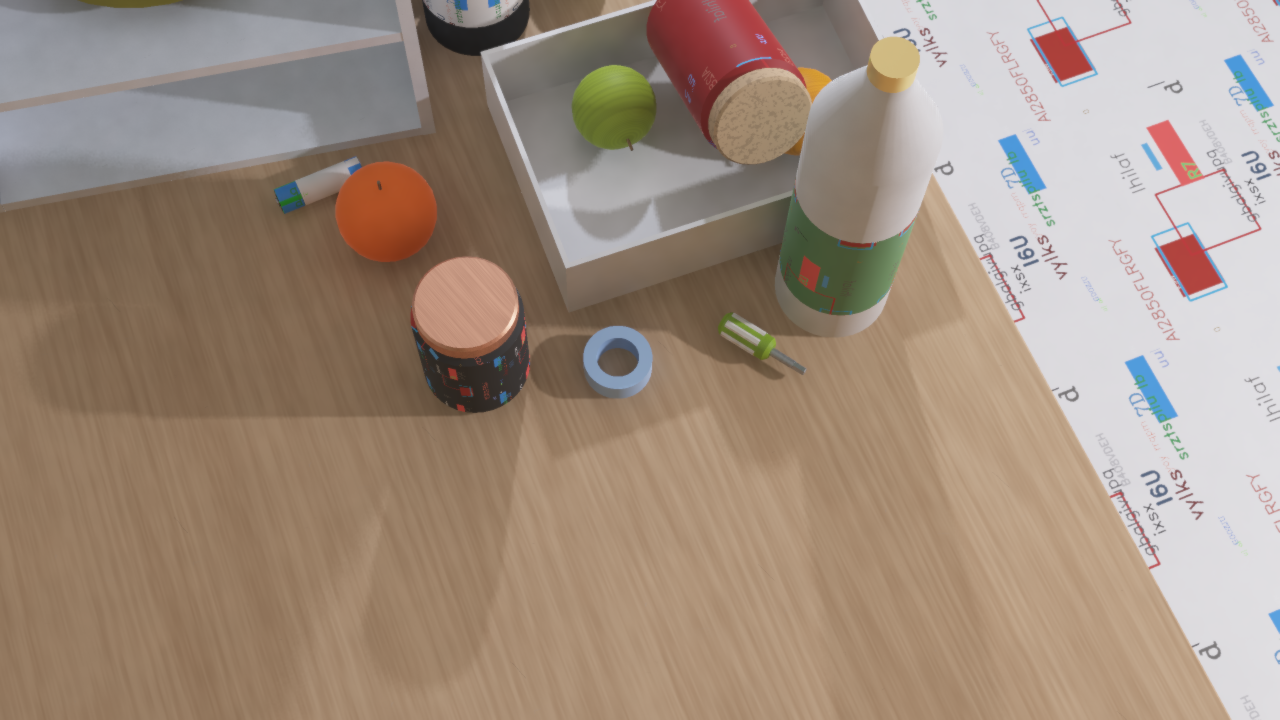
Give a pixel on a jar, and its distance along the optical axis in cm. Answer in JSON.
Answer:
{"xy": [731, 76], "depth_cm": 115.9}

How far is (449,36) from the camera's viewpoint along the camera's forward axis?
131.3cm

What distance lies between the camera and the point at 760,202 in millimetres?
1193

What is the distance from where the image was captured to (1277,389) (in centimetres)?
189.0

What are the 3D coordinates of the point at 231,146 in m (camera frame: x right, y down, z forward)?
(-0.326, -0.170, 1.279)

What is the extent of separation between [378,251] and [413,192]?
52 mm

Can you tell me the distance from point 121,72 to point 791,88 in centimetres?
48.3

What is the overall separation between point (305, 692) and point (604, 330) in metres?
0.340

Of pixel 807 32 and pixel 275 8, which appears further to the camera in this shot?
pixel 807 32

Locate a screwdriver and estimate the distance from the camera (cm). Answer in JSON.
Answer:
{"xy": [754, 340], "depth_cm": 120.7}

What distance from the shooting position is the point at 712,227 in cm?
119.5

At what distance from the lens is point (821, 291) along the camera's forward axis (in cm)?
116.7

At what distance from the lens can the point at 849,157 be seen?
1012 mm

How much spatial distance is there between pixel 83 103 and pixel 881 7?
1141mm

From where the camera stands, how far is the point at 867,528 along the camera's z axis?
3.841ft

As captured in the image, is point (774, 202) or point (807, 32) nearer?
point (774, 202)

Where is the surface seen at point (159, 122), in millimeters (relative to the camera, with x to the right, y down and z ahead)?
(-386, -191, 1287)

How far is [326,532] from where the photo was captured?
1.163 meters
